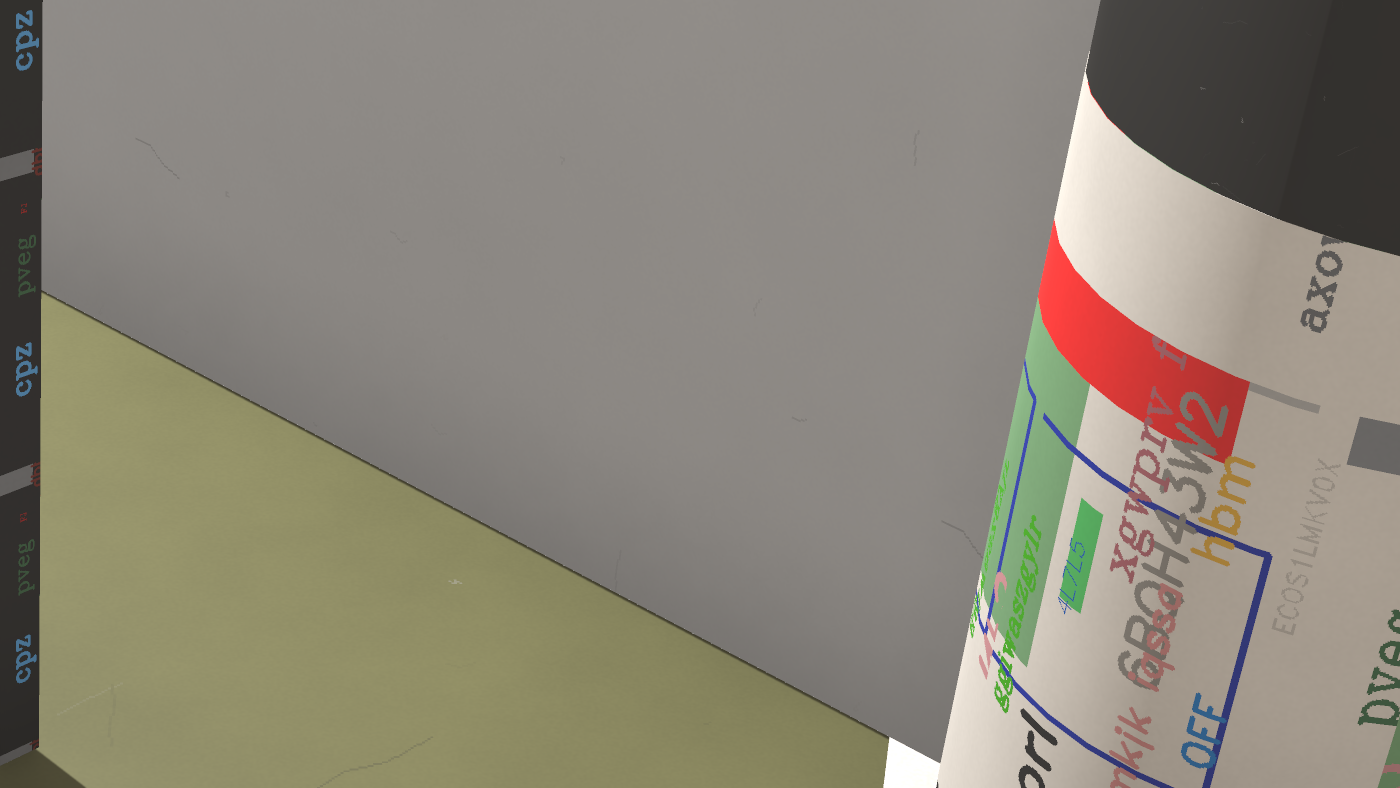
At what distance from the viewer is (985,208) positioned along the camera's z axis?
1.399ft

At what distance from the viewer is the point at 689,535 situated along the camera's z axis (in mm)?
489

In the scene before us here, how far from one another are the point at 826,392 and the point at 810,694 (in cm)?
6.1

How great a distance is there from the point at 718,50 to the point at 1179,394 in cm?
14.6

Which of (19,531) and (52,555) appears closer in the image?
(19,531)

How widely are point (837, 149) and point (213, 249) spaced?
161 millimetres

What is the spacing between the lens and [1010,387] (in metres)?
0.43

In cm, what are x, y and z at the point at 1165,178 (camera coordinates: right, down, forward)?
(5.7, -2.6, 32.1)

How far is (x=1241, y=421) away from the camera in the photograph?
32.2 cm

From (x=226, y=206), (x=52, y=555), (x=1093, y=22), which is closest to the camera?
(x=1093, y=22)

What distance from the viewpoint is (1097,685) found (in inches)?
13.75

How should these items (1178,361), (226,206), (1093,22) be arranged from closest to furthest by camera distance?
(1178,361) → (1093,22) → (226,206)

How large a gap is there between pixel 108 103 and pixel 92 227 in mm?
31

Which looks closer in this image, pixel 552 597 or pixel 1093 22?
pixel 1093 22

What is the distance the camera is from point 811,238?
45.0 cm

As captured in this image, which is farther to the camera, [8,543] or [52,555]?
[52,555]

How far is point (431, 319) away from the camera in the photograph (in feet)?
1.68

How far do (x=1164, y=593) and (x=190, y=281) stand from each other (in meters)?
0.28

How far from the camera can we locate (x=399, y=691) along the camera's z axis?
0.47 m

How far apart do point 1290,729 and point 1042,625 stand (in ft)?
0.12

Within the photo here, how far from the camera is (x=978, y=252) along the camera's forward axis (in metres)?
0.43

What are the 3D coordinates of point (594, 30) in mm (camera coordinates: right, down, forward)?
(-19, -64, 464)

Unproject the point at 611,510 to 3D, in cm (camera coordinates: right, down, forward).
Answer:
(-1.7, 2.2, 50.0)
